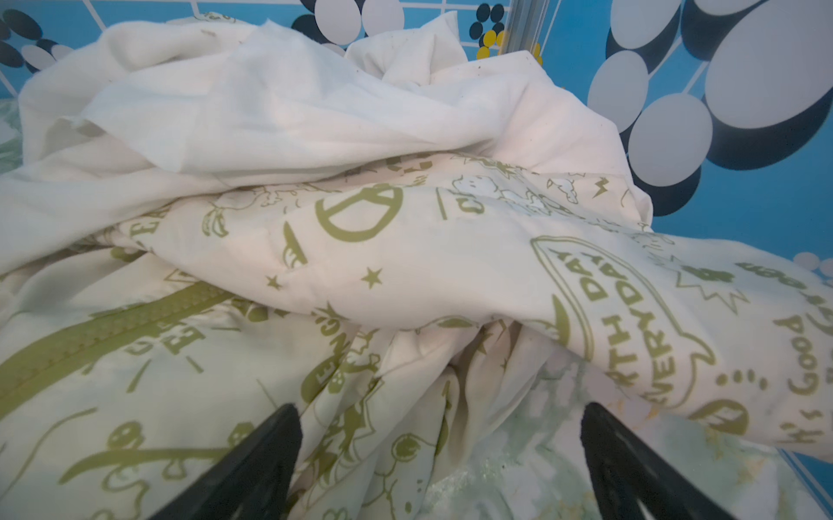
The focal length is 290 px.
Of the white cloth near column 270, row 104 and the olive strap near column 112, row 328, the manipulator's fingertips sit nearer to the olive strap.
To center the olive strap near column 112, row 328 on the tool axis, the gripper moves 11.0 cm left and 2.1 cm up.
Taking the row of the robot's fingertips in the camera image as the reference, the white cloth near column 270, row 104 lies above it.
